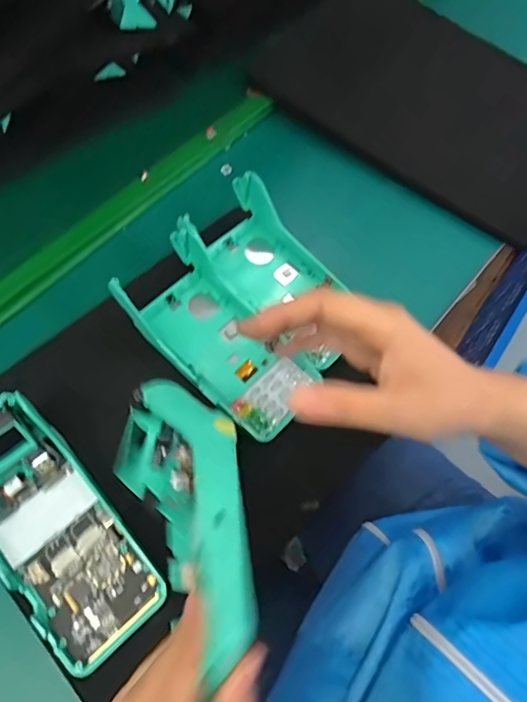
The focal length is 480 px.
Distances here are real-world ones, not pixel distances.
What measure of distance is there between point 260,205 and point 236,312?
9.9cm

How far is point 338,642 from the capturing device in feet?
1.17

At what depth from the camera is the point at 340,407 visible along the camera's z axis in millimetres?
263

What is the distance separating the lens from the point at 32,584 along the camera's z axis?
31.6 cm

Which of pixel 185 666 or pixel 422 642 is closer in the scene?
pixel 185 666

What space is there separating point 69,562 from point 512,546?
1.141 feet

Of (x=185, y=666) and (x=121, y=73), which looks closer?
(x=185, y=666)

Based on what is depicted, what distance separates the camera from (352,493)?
526mm

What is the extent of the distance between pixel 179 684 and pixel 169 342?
24.1 centimetres

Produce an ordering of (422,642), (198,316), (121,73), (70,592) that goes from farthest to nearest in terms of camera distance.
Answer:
(121,73), (198,316), (70,592), (422,642)

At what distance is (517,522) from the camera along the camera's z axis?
416 millimetres

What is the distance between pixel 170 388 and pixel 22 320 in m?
0.20

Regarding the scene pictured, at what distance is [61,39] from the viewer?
1.574ft

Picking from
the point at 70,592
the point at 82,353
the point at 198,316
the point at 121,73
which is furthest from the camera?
the point at 121,73

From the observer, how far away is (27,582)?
0.32 metres

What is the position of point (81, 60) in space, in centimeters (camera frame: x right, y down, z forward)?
(-18.5, -29.4, 48.9)

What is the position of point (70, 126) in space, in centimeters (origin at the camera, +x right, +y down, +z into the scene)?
(-20.3, -23.7, 50.8)

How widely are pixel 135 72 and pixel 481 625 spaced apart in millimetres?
563

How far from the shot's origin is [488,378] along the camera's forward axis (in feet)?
0.98

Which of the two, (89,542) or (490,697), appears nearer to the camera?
(490,697)

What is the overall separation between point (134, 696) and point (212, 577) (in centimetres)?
5.7

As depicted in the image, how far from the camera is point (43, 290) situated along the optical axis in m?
0.44

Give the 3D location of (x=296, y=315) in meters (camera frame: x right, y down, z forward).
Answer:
(0.020, -0.021, 0.286)
